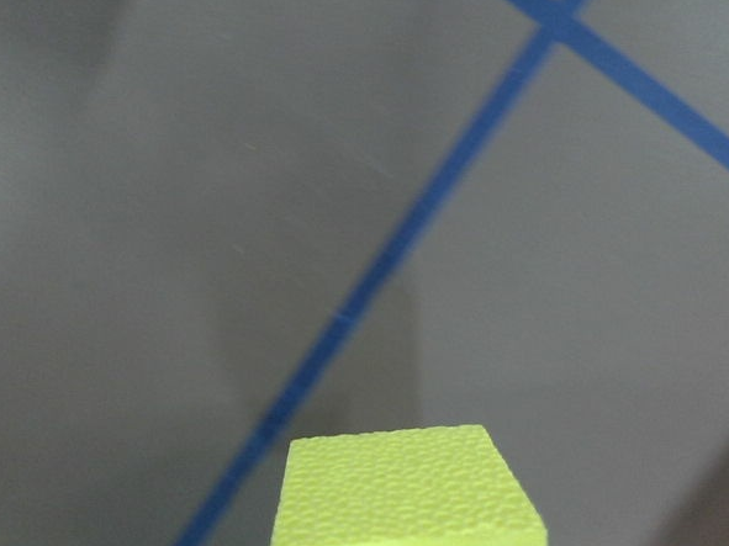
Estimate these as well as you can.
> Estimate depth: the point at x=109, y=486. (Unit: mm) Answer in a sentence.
In this image, the depth of the point at x=109, y=486 is roughly 234 mm.
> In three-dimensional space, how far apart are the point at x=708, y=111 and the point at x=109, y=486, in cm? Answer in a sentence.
Measured in 3D, the distance from the point at x=708, y=111 to the point at x=109, y=486 is 28.6 cm.
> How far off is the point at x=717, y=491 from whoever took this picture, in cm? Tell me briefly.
The point at x=717, y=491 sits 25.4 cm from the camera.
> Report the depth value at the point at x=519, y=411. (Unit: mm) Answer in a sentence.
Relative to the camera, the point at x=519, y=411 sits at a depth of 244 mm.
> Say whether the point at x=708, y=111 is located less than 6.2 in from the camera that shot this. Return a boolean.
False
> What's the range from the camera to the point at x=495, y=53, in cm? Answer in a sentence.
Relative to the camera, the point at x=495, y=53 sits at a depth of 21.9 cm.
